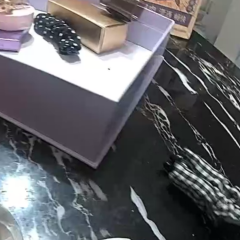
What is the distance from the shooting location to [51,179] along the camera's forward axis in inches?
6.23

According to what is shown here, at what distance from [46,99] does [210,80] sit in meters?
0.267

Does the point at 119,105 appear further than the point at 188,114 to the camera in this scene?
No

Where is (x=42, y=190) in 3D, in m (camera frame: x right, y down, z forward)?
(-0.049, 0.045, 0.150)

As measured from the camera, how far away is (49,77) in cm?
14.6

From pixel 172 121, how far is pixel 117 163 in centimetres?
8.6

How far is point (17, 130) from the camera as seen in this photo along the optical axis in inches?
7.03

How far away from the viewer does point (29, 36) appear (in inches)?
11.20

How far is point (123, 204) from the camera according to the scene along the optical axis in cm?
16.2

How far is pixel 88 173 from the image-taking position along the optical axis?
0.562 feet

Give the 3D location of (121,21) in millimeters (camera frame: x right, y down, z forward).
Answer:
(9, -119, 290)

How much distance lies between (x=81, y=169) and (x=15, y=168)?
4.6cm

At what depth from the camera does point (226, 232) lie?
0.154 metres

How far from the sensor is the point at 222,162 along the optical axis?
0.756 ft

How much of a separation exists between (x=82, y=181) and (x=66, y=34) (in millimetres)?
170

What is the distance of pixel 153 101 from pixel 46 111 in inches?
4.99

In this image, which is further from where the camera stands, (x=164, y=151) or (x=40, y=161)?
(x=164, y=151)

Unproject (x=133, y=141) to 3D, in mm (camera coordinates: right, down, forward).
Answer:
(11, 17, 208)

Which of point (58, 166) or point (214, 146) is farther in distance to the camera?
point (214, 146)

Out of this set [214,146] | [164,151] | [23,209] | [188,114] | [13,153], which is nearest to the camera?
[23,209]

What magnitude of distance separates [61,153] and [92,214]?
5.1 cm

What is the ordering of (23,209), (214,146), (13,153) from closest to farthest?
1. (23,209)
2. (13,153)
3. (214,146)

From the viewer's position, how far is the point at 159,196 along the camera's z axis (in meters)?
0.178
